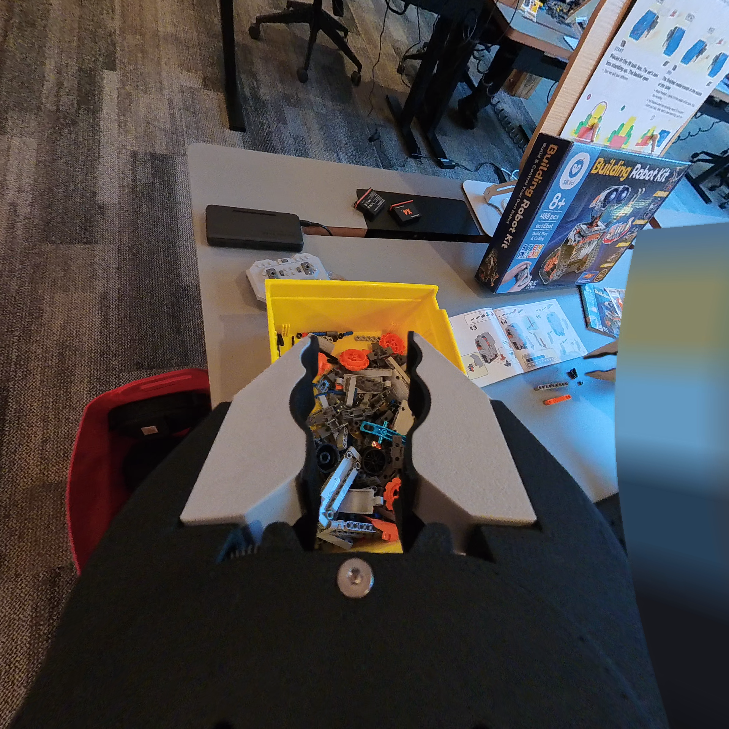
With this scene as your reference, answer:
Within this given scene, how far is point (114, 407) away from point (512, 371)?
3.004 feet

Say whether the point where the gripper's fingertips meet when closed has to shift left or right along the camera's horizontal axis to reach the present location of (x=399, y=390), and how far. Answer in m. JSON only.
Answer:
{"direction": "right", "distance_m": 0.047}

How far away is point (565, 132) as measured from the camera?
464 mm

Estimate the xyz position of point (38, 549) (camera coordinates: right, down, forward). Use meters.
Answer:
(-0.805, 0.457, 0.755)

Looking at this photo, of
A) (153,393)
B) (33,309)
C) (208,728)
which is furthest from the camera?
(33,309)

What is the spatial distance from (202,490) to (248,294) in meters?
0.386

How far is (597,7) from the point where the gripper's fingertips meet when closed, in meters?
0.544

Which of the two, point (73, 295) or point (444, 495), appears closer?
point (444, 495)

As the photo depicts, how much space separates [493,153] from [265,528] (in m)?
2.877

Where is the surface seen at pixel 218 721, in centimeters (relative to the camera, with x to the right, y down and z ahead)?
(-1.8, 4.4, 3.7)

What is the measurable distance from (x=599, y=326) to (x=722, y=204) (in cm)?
484.0

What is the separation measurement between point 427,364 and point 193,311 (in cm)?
119.8

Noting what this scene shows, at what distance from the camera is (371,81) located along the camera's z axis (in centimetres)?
209.1

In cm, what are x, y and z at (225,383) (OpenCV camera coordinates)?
(-16.4, 2.2, 36.1)

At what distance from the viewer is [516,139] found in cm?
240.7

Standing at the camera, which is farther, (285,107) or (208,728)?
(285,107)

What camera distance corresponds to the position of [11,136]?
113.8 cm

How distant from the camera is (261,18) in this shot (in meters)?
1.772

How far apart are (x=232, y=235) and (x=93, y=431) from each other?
62.7cm

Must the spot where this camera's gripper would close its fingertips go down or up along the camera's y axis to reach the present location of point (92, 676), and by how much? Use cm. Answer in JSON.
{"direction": "down", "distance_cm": 5.6}

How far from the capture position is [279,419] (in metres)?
0.087

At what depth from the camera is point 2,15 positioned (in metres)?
1.327

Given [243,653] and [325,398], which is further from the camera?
[325,398]

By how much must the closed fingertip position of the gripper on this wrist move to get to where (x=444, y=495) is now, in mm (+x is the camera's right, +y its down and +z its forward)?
(18, 43, -86)

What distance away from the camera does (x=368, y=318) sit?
418mm

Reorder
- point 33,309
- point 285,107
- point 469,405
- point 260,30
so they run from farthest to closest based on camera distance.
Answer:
point 260,30
point 285,107
point 33,309
point 469,405

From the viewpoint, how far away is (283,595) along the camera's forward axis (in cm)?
4.8
